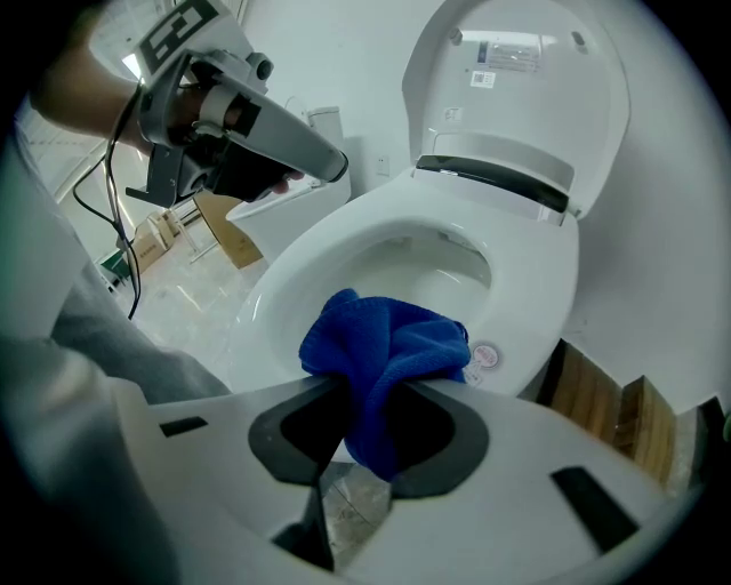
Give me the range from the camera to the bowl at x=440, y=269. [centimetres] 40.4
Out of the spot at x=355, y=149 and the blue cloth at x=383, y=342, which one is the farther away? spot at x=355, y=149
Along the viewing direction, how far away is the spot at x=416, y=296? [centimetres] 43.0
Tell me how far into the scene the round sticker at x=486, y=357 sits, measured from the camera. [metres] 0.120
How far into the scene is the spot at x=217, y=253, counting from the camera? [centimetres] 132.3
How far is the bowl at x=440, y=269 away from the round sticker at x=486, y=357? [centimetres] 31.3
